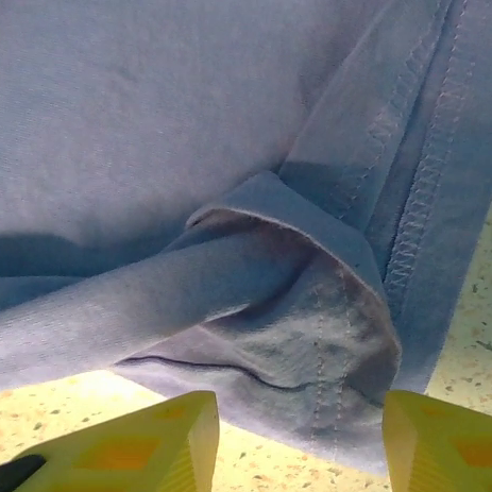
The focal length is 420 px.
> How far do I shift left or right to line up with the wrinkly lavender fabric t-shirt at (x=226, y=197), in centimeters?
1.7 to the left
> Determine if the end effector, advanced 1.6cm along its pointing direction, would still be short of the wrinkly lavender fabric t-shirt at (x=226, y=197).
yes
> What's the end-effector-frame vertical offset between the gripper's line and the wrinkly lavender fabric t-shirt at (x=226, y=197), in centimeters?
4.1 up
